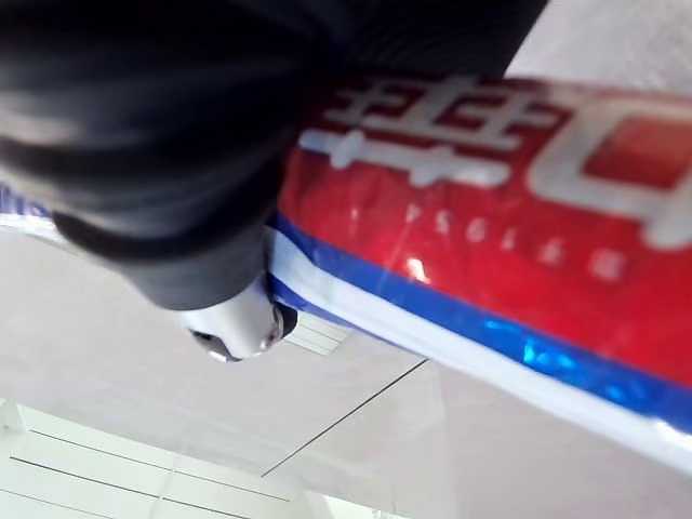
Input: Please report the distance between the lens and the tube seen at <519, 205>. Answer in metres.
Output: 0.048 m
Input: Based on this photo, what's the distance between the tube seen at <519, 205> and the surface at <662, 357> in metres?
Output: 0.028 m
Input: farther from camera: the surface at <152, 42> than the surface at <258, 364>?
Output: Nope
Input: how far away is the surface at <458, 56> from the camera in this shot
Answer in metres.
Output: 0.076 m
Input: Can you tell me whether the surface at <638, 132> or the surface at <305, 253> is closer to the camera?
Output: The surface at <638, 132>
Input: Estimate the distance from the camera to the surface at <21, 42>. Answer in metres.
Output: 0.039 m
